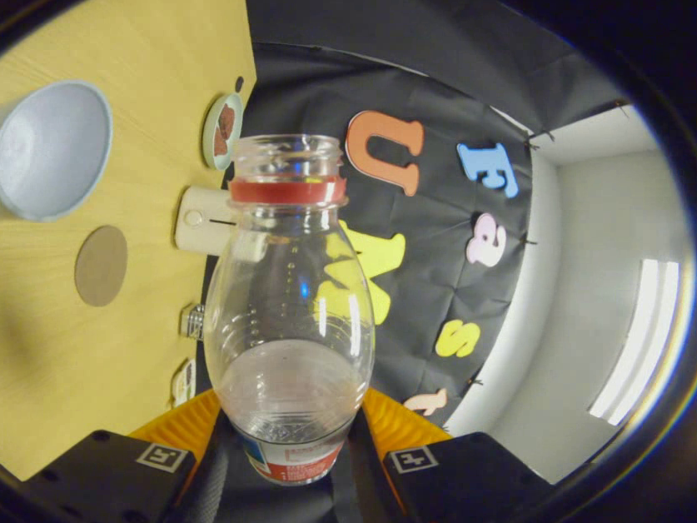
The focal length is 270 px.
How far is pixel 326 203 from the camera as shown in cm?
8.0

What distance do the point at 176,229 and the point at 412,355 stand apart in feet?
3.307

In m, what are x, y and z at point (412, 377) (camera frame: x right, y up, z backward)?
(0.306, -0.569, -1.083)

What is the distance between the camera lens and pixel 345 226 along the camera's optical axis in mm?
884

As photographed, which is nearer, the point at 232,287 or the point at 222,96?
the point at 232,287

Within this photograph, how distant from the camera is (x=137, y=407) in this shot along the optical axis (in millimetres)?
285

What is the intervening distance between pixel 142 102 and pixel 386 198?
2.678 ft

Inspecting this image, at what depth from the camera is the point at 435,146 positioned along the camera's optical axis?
3.266ft

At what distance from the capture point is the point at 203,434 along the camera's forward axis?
0.076 metres

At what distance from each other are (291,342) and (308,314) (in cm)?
1.2

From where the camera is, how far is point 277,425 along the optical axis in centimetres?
8.5

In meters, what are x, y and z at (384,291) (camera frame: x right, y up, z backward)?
(0.131, -0.123, -0.976)

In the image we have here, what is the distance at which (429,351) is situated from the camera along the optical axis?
1.096 m

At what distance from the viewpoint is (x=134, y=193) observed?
0.880 feet

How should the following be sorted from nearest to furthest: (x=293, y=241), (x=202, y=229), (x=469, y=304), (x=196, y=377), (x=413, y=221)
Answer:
(x=293, y=241), (x=202, y=229), (x=196, y=377), (x=413, y=221), (x=469, y=304)

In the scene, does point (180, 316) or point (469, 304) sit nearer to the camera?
point (180, 316)

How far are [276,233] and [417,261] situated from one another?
3.208ft
